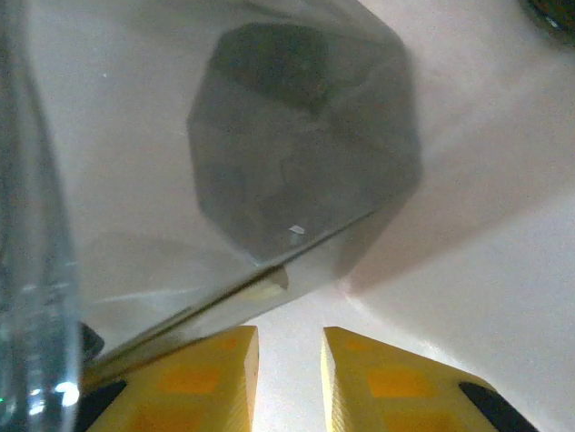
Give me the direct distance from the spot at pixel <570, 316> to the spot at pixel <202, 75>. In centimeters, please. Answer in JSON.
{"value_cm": 13.5}
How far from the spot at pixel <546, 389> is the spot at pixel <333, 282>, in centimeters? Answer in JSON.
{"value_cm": 6.1}
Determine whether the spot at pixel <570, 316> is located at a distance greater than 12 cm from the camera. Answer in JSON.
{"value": false}
